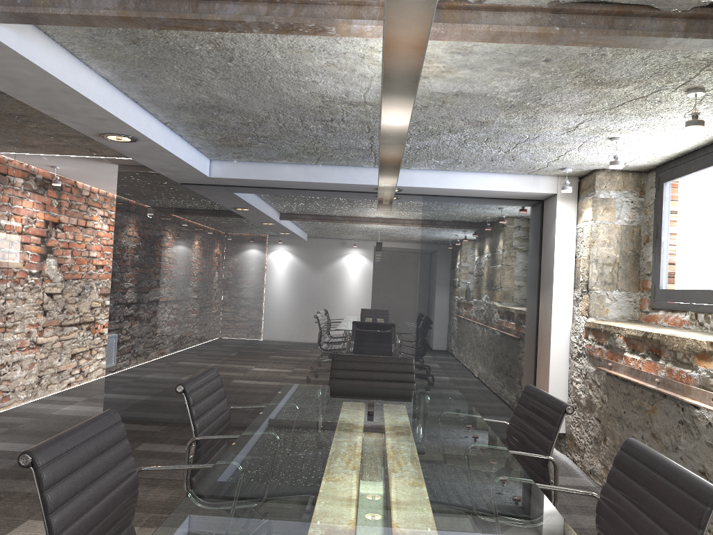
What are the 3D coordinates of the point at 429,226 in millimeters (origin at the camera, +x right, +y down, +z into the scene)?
(605, -339, 5133)

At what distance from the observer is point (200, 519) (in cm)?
135

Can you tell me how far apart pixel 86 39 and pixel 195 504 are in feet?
6.21

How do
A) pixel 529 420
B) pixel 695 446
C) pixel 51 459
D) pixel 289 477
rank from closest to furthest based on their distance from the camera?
pixel 51 459 < pixel 289 477 < pixel 529 420 < pixel 695 446

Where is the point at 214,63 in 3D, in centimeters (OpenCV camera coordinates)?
(-61, -87, 263)

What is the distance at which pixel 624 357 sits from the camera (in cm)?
364

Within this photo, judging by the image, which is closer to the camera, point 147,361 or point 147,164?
point 147,164

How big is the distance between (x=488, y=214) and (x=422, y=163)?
0.92 meters

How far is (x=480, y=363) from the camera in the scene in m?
5.09

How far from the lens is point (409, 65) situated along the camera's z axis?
108cm

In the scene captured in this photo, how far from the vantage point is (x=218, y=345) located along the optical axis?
5185 mm

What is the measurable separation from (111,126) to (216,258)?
2.03 metres

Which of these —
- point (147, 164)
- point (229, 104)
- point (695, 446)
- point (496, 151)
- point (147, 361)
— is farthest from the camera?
point (147, 361)

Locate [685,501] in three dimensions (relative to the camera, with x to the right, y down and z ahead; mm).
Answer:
(750, 534, 1407)

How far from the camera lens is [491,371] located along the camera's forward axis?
16.7 feet

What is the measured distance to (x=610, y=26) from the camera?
6.48 ft

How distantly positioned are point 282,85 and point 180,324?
2.90m

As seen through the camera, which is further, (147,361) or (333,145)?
(147,361)

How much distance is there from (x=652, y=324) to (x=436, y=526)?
10.6ft

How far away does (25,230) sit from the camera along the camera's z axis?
3.92 m

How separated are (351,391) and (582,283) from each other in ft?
7.46

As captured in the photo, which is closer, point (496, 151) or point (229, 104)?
point (229, 104)

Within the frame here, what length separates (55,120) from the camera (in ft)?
12.5
